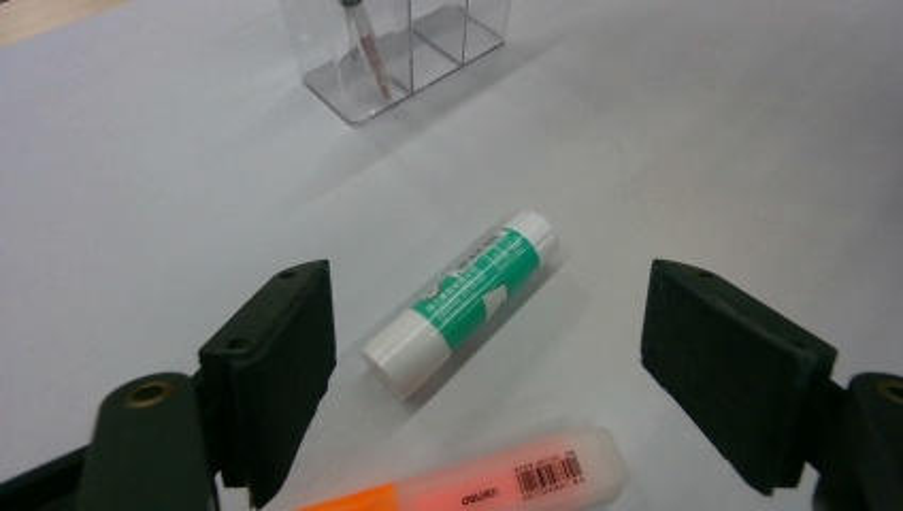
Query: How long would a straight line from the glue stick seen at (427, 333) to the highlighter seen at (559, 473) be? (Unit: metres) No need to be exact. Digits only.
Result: 0.07
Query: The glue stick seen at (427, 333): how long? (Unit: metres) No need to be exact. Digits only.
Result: 0.10
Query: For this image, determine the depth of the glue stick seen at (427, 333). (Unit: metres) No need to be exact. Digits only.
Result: 0.17
